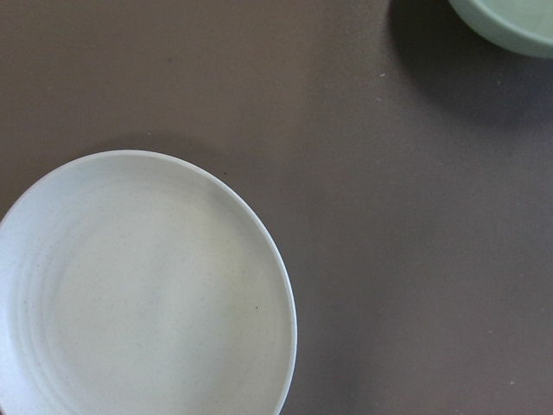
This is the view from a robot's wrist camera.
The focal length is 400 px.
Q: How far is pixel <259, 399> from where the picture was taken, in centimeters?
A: 23.5 centimeters
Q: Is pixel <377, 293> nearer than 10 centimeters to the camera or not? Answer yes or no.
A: no
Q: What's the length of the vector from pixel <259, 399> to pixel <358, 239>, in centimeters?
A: 11.1 centimeters
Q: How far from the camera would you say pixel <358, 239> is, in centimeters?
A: 23.9 centimeters
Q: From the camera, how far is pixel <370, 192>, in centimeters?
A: 23.8 centimeters
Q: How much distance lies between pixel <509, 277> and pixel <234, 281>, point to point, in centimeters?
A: 16.0 centimeters
